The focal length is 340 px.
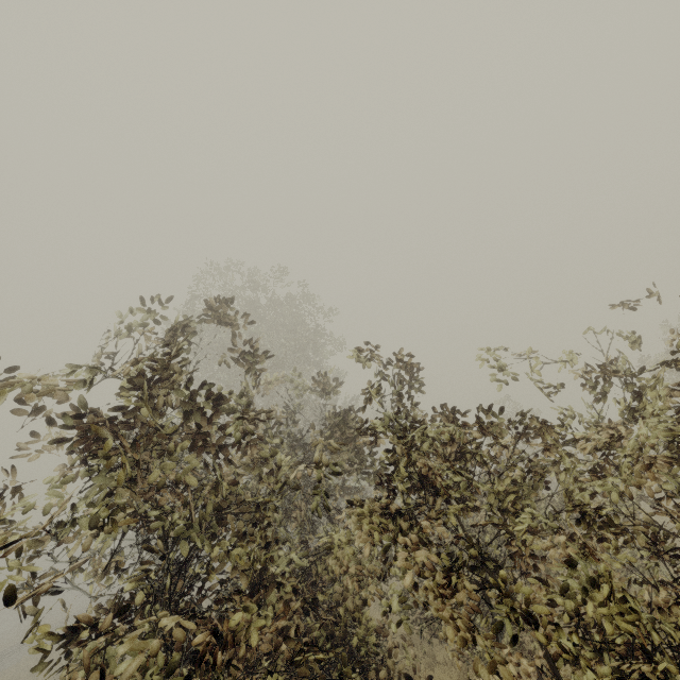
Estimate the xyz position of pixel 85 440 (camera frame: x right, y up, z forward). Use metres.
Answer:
(-2.39, -0.94, 3.19)

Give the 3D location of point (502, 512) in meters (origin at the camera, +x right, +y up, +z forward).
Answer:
(1.60, -1.71, 3.37)

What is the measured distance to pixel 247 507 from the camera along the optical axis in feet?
13.4

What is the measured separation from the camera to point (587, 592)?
2443 millimetres

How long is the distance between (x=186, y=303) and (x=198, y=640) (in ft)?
52.1

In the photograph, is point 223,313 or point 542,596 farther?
point 223,313

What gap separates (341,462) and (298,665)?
2.26 m

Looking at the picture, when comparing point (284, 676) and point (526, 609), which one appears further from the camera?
point (284, 676)

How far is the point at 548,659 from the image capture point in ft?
10.1

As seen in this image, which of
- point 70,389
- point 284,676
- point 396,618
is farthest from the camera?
point 396,618

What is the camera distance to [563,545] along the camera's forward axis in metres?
2.87

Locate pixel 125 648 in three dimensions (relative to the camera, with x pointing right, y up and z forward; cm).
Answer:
(-143, -207, 228)

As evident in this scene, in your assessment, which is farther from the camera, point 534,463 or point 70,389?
point 534,463

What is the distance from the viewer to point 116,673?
2.90 metres

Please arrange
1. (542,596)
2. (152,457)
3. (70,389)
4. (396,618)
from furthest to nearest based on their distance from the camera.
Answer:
(396,618) > (152,457) > (542,596) > (70,389)

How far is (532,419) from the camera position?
343 centimetres

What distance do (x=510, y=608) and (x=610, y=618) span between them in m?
0.67

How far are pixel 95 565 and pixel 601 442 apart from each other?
663 cm

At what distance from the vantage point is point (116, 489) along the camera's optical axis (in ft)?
11.1

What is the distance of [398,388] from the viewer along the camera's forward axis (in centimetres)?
436

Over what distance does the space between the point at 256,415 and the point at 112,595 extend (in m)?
2.13

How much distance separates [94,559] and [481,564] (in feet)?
16.4

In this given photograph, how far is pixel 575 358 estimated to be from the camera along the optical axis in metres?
4.67
